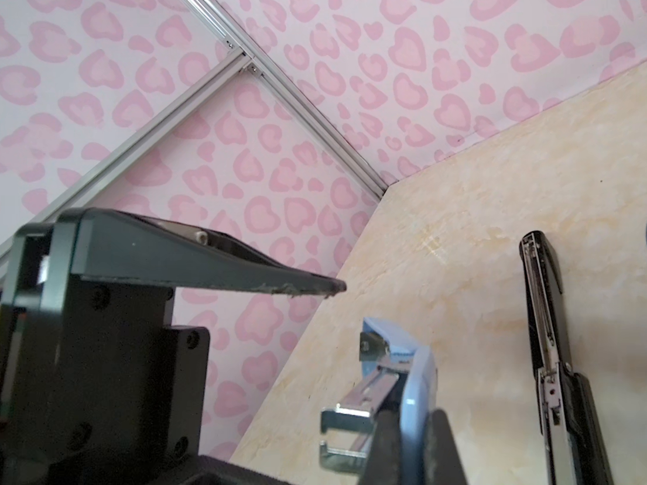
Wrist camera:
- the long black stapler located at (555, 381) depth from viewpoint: 24.7 cm
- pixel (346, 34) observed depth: 68.6 cm
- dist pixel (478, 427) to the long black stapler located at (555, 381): 8.6 cm
